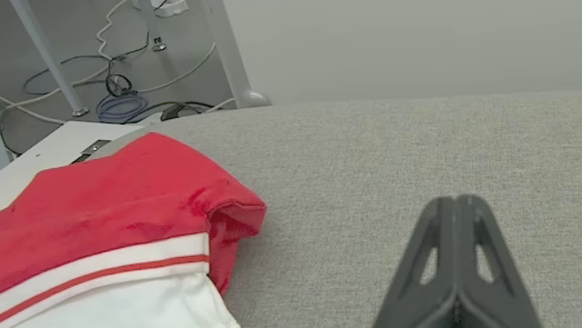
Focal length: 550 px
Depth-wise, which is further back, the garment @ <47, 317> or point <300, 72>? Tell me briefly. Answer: Comparing point <300, 72> and the garment @ <47, 317>, the more distant object is point <300, 72>.
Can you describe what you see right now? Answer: A red and white piece of clothing lies on a grey fabric-like surface to the left of my dark gripper, with tangled cables on the floor in the background.
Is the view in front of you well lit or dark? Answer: Well lit, with soft, even light
